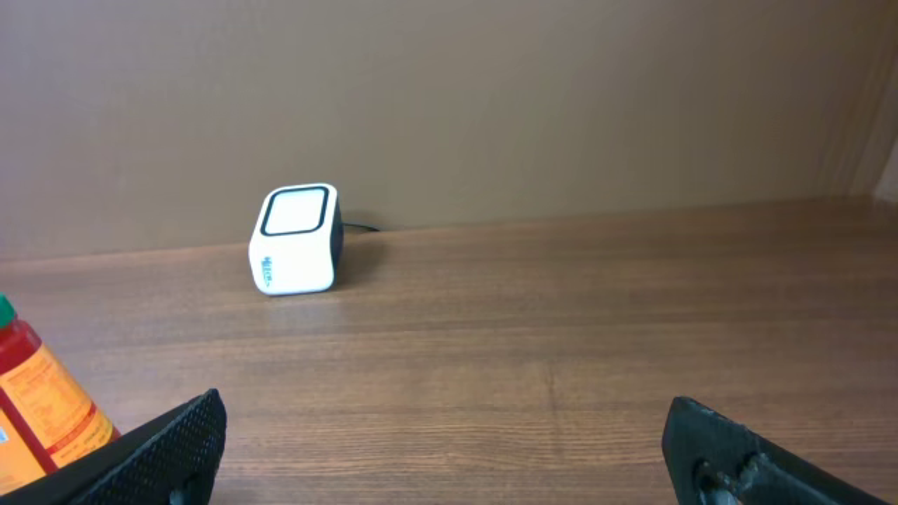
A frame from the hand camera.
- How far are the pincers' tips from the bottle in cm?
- 24.7cm.
